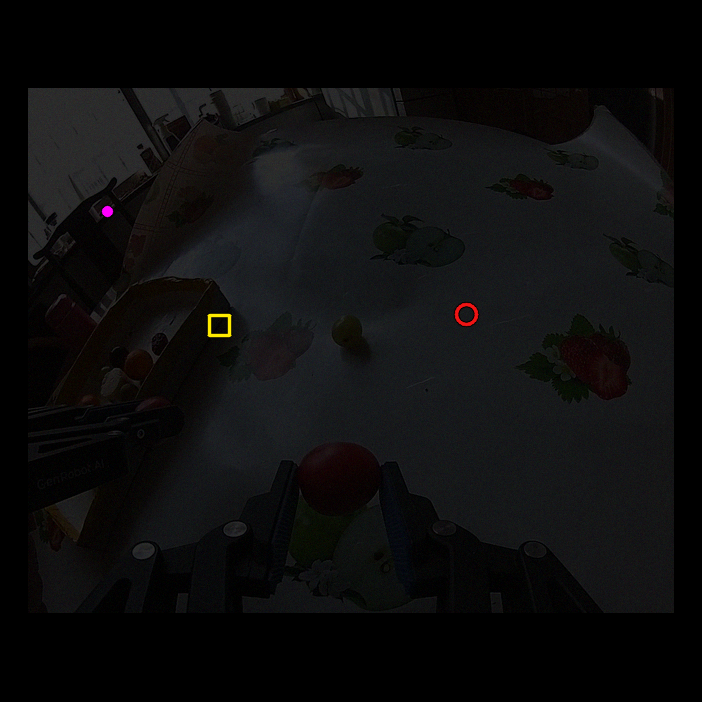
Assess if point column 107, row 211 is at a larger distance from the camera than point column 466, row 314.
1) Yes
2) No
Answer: 1
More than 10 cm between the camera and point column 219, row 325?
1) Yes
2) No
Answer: 1
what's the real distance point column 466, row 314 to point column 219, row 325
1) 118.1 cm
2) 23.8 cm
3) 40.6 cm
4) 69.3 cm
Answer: 2
